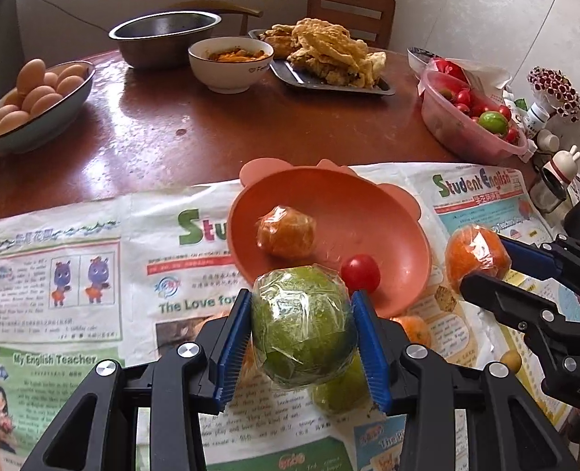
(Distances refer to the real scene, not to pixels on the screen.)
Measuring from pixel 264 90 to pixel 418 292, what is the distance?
32.8cm

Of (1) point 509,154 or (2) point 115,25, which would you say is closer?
(1) point 509,154

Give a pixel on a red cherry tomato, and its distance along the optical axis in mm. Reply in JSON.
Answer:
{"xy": [360, 271], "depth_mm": 191}

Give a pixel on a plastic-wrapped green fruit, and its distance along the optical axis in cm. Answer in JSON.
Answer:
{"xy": [303, 327], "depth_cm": 9.7}

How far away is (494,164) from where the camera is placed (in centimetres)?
34.2

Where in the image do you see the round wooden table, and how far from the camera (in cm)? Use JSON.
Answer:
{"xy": [162, 137], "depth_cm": 27.4}

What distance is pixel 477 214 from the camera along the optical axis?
295 mm

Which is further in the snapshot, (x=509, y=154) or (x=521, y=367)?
(x=509, y=154)

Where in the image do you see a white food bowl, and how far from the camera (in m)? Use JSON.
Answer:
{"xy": [229, 64], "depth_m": 0.283}

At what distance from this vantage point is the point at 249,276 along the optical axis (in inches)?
6.88

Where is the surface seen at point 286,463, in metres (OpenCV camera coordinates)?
(-0.004, 0.140, 0.133)

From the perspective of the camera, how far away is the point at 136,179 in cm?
23.6

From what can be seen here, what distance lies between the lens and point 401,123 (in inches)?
14.90

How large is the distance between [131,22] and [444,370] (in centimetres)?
60.1

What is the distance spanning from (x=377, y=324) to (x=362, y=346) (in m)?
0.011

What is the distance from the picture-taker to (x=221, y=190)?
0.777ft

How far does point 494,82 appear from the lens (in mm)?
370

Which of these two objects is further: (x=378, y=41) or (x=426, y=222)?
(x=378, y=41)

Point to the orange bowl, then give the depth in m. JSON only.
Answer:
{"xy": [360, 206], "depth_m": 0.245}

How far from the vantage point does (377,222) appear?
24.1 cm

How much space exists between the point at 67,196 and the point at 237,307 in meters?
0.230

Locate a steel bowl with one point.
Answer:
(162, 34)

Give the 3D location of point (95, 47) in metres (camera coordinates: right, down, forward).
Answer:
(-0.772, -0.724, 0.728)
